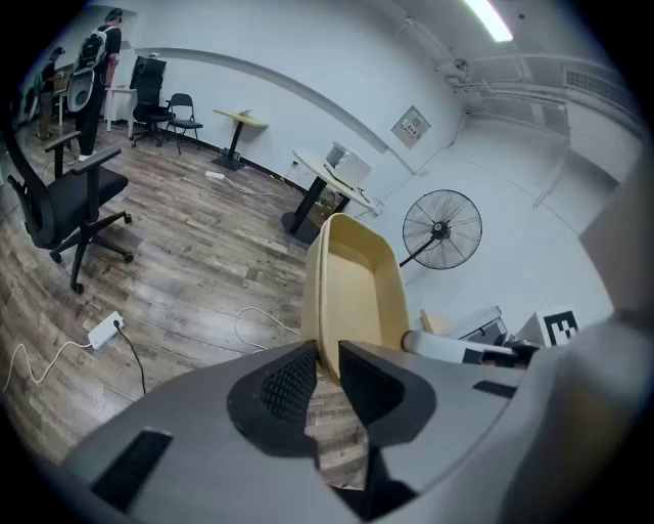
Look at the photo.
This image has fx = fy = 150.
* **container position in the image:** (356, 288)
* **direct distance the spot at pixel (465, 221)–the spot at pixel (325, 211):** 75.7 inches
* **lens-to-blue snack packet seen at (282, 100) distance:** can't see any blue snack packet
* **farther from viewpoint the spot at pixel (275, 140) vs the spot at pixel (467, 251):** the spot at pixel (275, 140)
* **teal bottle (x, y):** teal bottle not found
